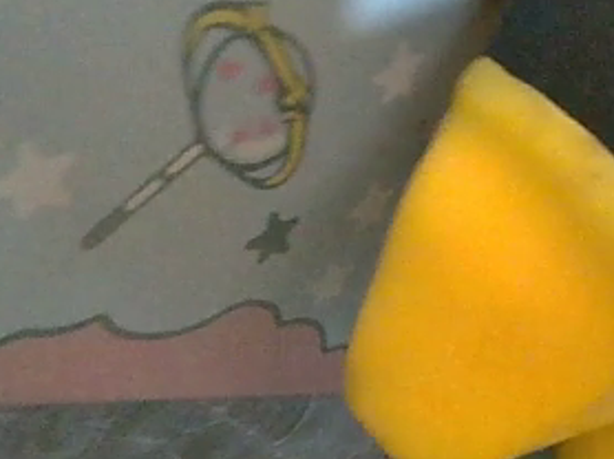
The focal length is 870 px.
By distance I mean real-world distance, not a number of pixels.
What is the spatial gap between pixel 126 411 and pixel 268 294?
0.094 metres

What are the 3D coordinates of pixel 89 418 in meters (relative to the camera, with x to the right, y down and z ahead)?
(-0.044, 0.039, 0.186)

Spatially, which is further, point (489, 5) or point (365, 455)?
point (365, 455)

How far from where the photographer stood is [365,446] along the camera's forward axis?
0.629ft

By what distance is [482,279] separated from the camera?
0.245ft

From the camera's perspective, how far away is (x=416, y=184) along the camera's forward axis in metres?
0.082

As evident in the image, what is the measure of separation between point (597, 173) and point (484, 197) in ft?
0.034

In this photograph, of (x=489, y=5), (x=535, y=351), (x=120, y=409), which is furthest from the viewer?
(x=120, y=409)

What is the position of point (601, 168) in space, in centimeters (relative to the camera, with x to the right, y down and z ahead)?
(2.4, -0.5, 6.9)

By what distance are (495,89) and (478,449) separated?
3.3cm

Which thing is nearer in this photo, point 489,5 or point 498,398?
point 498,398

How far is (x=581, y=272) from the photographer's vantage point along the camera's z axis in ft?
0.224

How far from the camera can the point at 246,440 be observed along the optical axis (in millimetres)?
188

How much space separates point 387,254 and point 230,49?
25mm

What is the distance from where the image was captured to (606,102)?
0.237 feet

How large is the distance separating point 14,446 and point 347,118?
0.116 metres

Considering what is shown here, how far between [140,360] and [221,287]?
1.2 cm

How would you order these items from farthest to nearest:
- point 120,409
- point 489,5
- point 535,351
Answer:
1. point 120,409
2. point 489,5
3. point 535,351

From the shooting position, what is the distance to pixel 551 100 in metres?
0.076

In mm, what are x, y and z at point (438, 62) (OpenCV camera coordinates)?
(15, -19, 100)

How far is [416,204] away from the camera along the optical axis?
0.264ft

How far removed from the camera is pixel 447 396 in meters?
0.077
